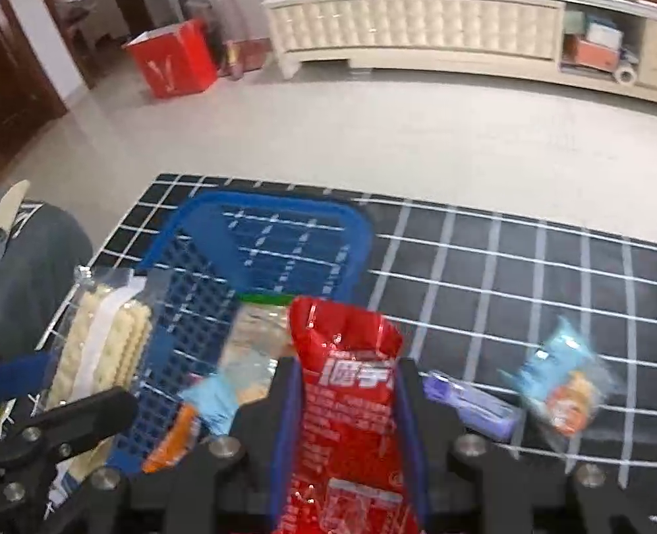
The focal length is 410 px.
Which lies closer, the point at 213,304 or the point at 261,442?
the point at 261,442

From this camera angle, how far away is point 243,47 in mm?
1823

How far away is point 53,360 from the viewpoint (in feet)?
0.447

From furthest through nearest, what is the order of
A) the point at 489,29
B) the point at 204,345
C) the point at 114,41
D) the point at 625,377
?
the point at 114,41, the point at 489,29, the point at 204,345, the point at 625,377

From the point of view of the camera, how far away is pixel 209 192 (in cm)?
32.3

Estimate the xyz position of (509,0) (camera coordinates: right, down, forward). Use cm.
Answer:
(59.0, -88.9, 103.1)

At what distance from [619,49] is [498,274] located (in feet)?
4.331

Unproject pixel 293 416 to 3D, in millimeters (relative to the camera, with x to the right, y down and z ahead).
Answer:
(-9, 36, 94)

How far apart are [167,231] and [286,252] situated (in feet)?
0.502

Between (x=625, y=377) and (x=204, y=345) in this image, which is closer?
(x=625, y=377)

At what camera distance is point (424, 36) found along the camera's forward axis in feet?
4.172

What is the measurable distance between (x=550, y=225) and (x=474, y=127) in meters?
0.918

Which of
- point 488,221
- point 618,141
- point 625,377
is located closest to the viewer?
point 625,377

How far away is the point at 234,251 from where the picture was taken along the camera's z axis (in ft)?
1.184

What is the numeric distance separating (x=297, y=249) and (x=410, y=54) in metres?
1.244

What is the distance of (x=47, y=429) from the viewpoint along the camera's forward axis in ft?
0.319

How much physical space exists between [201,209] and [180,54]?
1664mm

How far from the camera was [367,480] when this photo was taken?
3.97 inches

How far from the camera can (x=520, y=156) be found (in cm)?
106.1

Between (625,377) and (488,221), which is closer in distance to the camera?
(625,377)

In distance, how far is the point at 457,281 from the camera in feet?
1.209

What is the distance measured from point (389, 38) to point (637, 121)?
97.1 centimetres

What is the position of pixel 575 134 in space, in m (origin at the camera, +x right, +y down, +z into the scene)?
(0.789, -0.426, 1.071)
